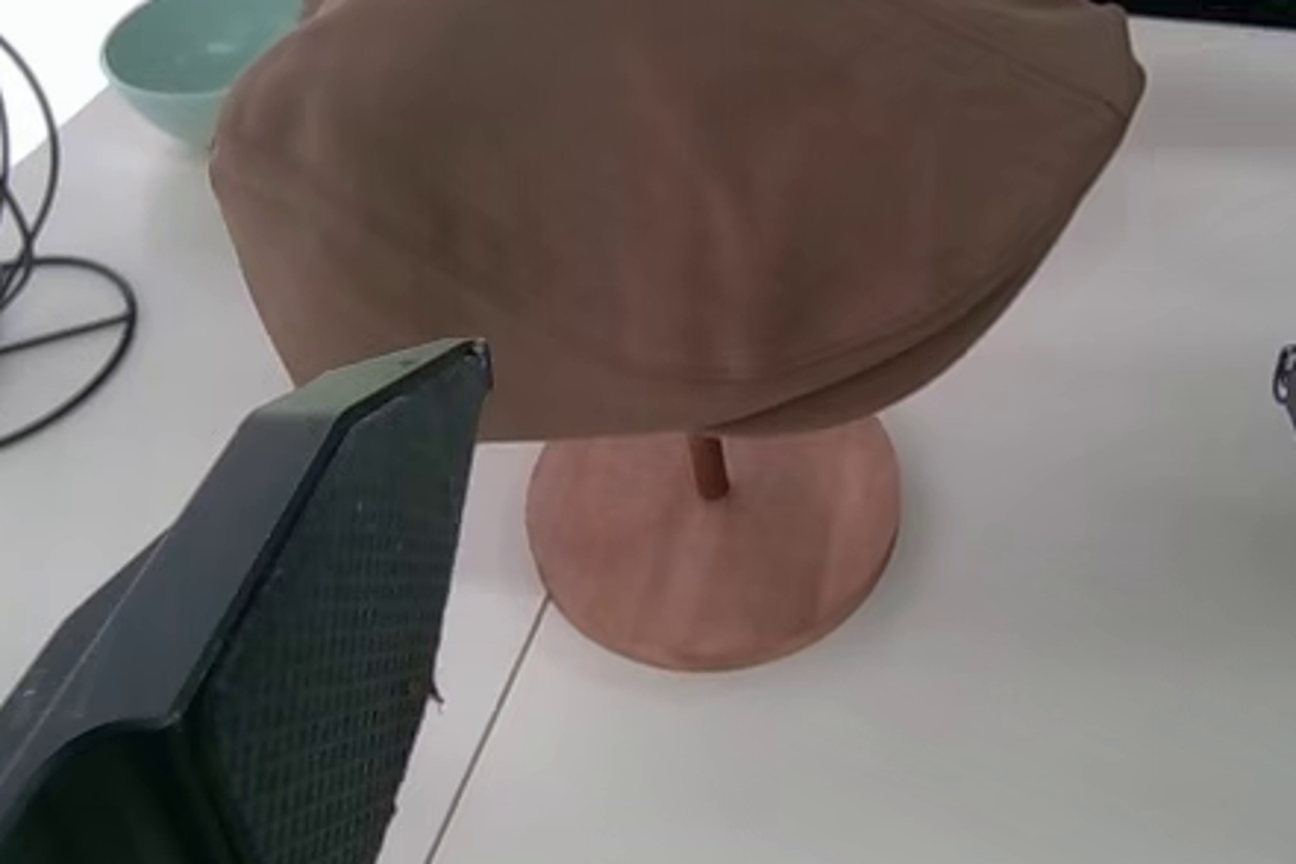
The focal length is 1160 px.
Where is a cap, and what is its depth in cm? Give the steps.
Position in the image: (677, 110)
Edge pixels: (291, 31), (1043, 254)
Apparent size = √((1043 - 291)² + (254 - 31)²) = 784 px
Real size ≈ 17.2 cm
Depth = focal length × real size / apparent size = 1160 × 17.2 / 784 = 25.4 cm
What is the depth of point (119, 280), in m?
0.541
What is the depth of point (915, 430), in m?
0.455
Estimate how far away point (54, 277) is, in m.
0.548
